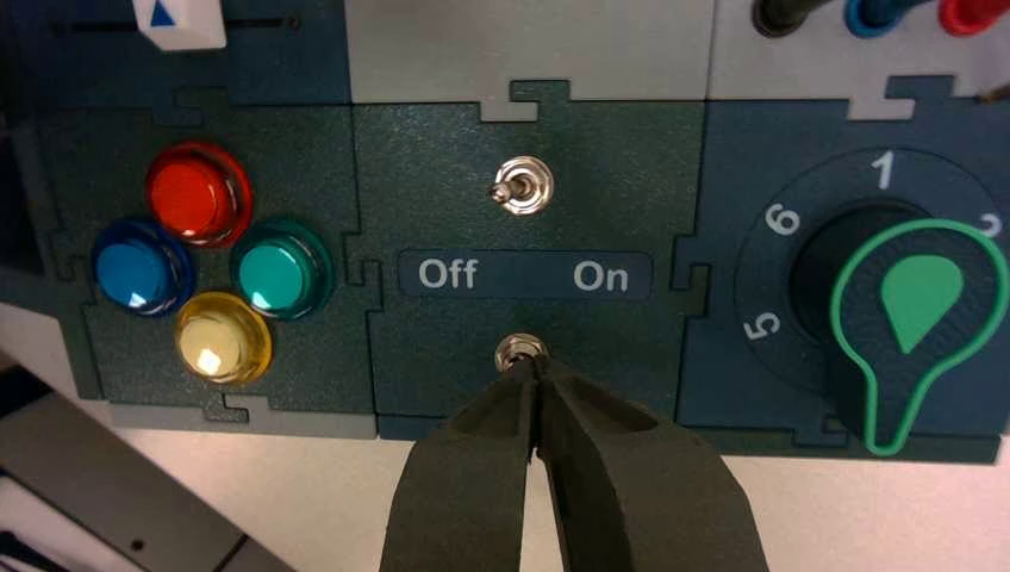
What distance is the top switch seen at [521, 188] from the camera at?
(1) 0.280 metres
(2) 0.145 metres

(2) 0.145 metres

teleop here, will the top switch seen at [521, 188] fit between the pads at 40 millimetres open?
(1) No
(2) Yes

(2) Yes

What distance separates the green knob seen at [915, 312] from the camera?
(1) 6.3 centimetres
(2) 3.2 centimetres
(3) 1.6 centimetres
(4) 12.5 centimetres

(4) 12.5 centimetres

